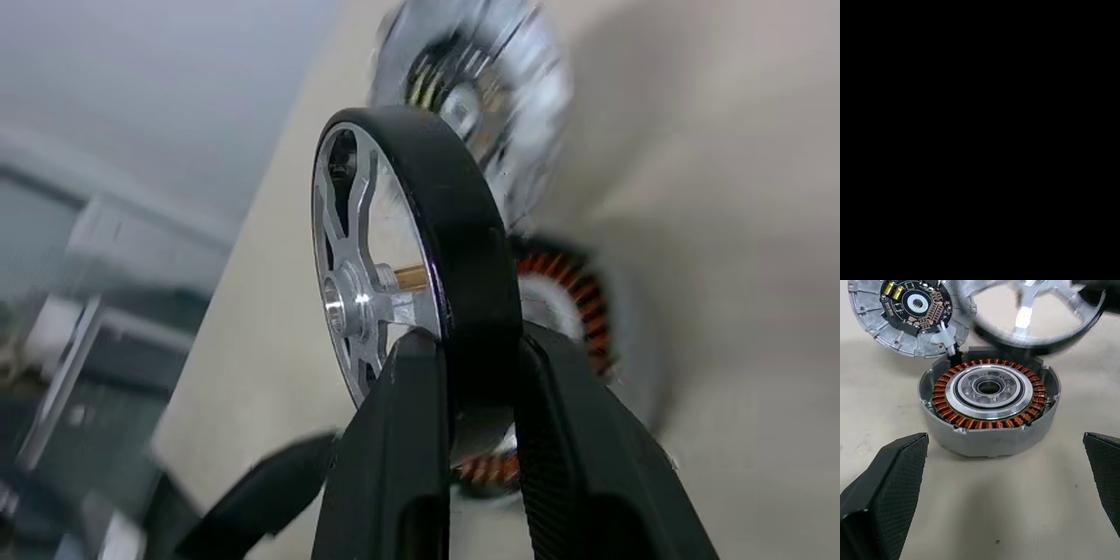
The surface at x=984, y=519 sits 0.11 m from the camera.
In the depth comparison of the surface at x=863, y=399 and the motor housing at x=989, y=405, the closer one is the motor housing at x=989, y=405.
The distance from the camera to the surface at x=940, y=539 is 0.10 m.
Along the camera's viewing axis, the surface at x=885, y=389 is 0.18 m out.
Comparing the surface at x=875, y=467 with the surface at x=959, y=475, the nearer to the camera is the surface at x=875, y=467.
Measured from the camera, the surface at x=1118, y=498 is 0.08 m away.
